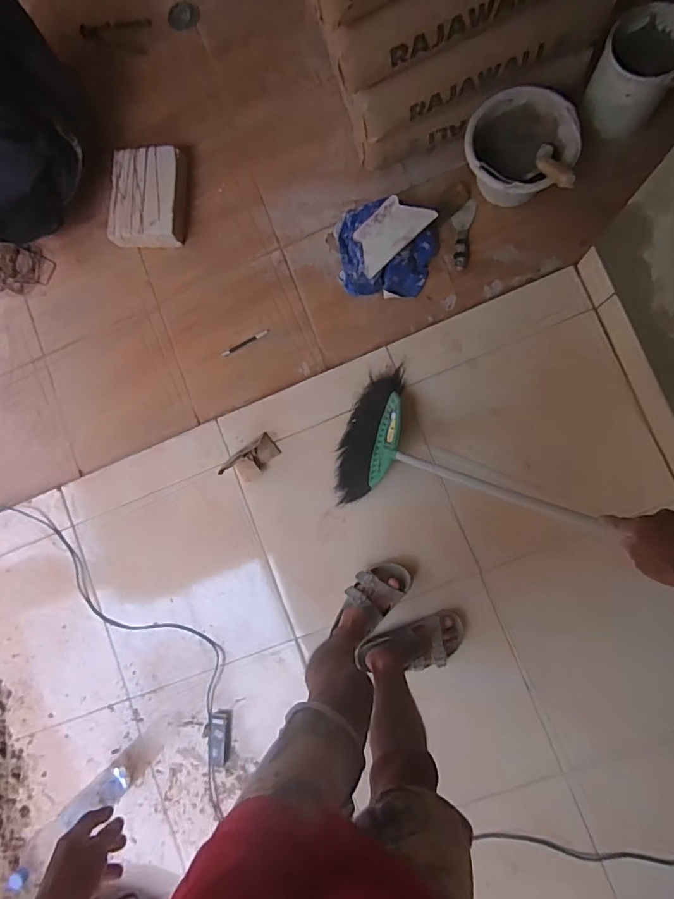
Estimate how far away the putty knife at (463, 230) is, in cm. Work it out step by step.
Opposite edges: (469, 198), (458, 270)
Actual size parallel to the image plane ≈ 19.6 cm
Size in pixels = √((469 − 458)² + (270 − 198)²) = 73 px
Focal length ≈ 470 px
Distance from the camera = focal length × actual size ÷ size in pixels = 470 × 19.6 ÷ 73 = 126.2 cm
